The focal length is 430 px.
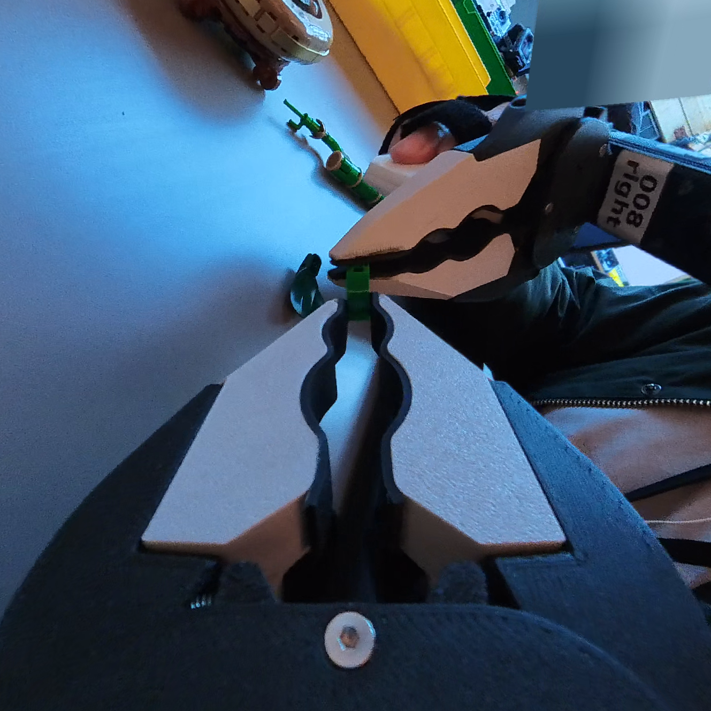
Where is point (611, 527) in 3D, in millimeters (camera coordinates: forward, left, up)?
(66, -39, -26)

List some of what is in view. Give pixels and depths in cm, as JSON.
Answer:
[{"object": "grey table", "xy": [16, 215], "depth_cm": 13.8}, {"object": "green lego stalk", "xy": [338, 168], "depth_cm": 31.9}, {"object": "yellow bin", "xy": [396, 9], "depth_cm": 48.1}]

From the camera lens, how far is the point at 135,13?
218 mm

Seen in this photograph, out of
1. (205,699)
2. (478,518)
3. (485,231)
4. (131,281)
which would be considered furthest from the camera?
(485,231)

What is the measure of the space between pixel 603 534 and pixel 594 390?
0.319 metres

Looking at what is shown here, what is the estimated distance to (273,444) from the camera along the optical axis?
8.2cm

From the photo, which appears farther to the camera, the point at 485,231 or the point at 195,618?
the point at 485,231

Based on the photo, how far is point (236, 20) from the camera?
0.253 meters

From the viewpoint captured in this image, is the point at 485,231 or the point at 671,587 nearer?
the point at 671,587

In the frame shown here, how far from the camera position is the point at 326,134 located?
1.057 feet

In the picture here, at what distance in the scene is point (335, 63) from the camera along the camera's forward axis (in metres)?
0.432

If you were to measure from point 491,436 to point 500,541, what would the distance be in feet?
0.071

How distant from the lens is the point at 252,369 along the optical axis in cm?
10.1

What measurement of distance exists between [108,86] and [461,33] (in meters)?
0.637

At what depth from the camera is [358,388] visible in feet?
0.824

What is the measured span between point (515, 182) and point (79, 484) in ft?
0.622

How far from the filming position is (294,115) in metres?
0.318

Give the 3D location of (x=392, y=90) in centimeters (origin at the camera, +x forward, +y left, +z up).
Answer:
(54.0, -4.8, 34.1)
